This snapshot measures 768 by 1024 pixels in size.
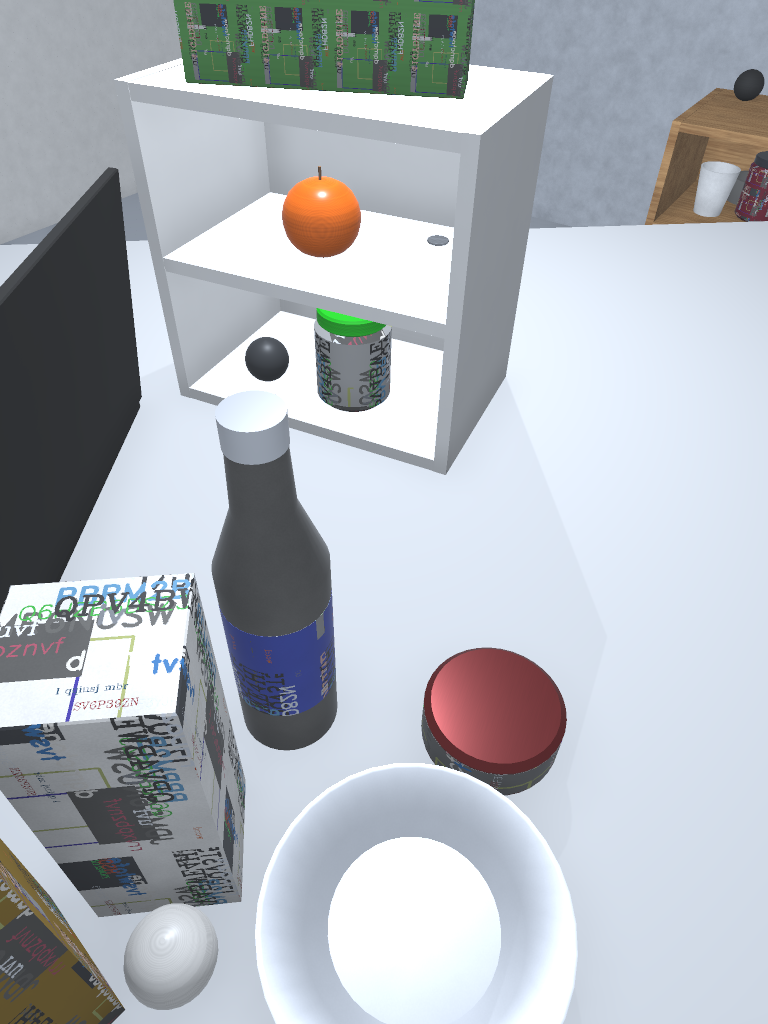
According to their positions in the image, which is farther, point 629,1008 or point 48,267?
point 48,267

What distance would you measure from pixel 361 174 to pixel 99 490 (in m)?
0.379

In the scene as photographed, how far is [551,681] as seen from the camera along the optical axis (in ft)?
1.422

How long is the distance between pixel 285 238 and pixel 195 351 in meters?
0.140

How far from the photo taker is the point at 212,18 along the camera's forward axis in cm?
48.7

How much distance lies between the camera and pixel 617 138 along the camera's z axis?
3.130 metres

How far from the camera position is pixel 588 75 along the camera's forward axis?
10.015ft

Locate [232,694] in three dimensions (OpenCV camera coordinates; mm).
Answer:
(-99, 119, 462)

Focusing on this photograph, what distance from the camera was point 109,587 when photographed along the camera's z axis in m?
0.285

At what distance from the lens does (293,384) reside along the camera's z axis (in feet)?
2.309

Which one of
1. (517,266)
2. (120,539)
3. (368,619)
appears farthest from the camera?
(517,266)

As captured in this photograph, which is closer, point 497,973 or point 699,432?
point 497,973

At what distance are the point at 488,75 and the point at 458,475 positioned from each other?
1.039ft

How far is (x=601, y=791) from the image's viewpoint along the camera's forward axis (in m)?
0.419

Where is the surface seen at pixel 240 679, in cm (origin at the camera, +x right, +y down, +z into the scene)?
(-8.0, 9.4, 39.7)

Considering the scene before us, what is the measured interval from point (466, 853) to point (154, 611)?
0.228 meters

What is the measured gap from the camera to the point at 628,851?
394mm

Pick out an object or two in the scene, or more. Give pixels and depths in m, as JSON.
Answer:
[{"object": "jar", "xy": [352, 361], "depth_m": 0.627}, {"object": "box", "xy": [122, 741], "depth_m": 0.252}]
